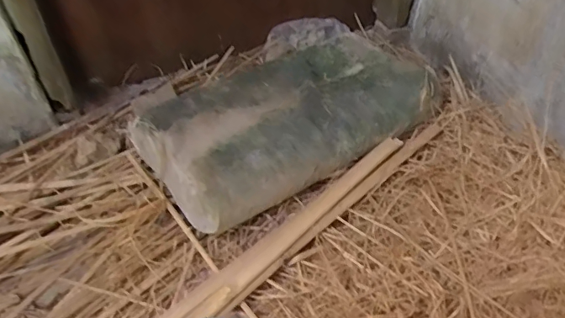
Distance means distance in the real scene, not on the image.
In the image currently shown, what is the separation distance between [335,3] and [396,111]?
0.40 metres

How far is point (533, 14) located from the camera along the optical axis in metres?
0.91

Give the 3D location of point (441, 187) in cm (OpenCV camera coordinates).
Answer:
(30.8, 5.4, 95.3)

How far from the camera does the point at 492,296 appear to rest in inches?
30.56

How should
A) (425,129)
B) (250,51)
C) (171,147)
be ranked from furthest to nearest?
(250,51)
(425,129)
(171,147)

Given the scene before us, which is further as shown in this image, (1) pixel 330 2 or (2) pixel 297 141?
(1) pixel 330 2

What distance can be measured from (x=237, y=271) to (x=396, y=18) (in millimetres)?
794

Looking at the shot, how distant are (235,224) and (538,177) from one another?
53.9cm

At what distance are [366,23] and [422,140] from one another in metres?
0.42

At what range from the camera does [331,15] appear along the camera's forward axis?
1.27 metres

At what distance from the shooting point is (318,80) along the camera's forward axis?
1.07 meters

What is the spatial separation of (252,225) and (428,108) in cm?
45.1

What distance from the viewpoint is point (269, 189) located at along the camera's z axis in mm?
909

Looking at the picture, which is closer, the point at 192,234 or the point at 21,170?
the point at 192,234

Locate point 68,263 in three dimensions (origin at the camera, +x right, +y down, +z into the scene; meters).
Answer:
(-0.377, 0.184, 0.868)

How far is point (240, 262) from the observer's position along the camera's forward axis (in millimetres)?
855

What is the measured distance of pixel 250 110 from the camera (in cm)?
100.0

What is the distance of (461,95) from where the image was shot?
1.09 m

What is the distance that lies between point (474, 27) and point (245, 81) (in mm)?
520

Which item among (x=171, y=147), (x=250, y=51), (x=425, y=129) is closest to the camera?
(x=171, y=147)

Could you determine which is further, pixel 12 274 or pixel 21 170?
pixel 21 170

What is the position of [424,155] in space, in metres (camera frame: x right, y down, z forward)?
(0.293, -0.008, 1.018)

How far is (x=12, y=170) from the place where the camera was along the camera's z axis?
3.285 ft
